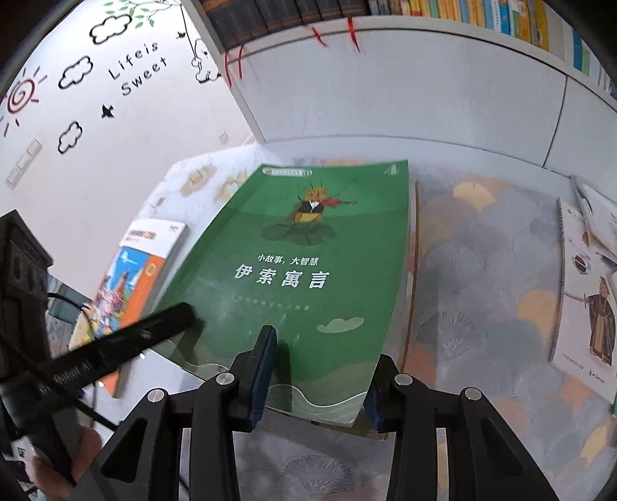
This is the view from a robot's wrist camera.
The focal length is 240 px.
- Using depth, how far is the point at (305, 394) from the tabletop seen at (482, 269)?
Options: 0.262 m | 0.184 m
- 0.184 m
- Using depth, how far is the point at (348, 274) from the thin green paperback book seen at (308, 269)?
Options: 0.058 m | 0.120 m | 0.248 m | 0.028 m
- 0.028 m
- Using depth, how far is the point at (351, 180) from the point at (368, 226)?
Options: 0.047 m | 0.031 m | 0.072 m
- 0.072 m
